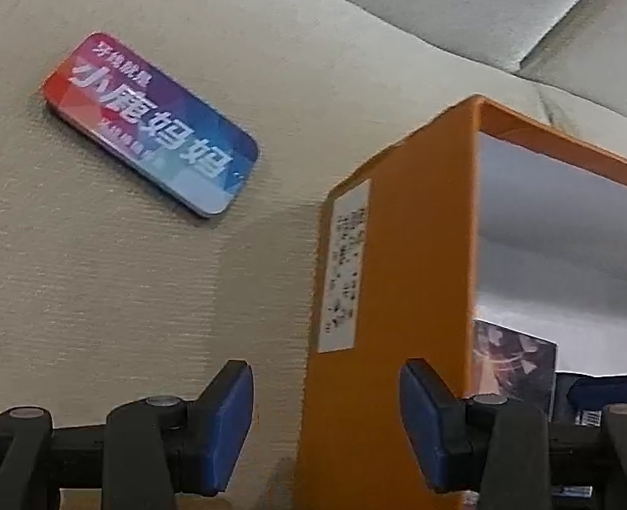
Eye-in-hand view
Depth of the red-and-blue tin at (151, 124) from the viewer?
Looks like 238 mm.
The spot at pixel (532, 75) — depth?
Its depth is about 423 mm.
Can you tell how far the spot at pixel (270, 101) is from the camera?
Looks like 285 mm.
What's the as-the-crow-flies distance from the red-and-blue tin at (151, 124) to the spot at pixel (532, 75)?
Roughly 301 mm in a straight line.
What's the distance to the spot at pixel (351, 24) from the camera position?
329 mm from the camera.
Say which is nearer to the lens: the spot at pixel (177, 37) or the spot at pixel (113, 204).
The spot at pixel (113, 204), it seems.
